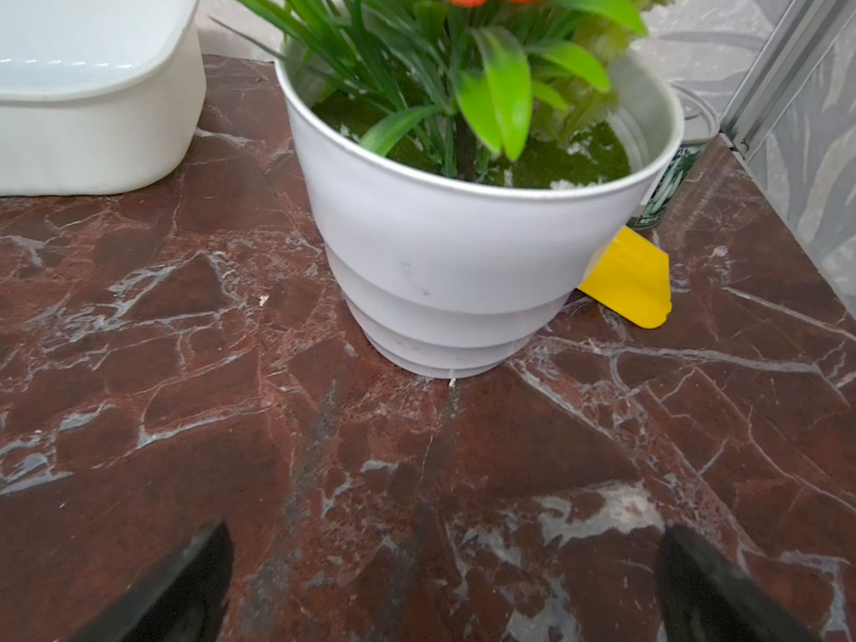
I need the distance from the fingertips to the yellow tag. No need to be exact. 192 millimeters
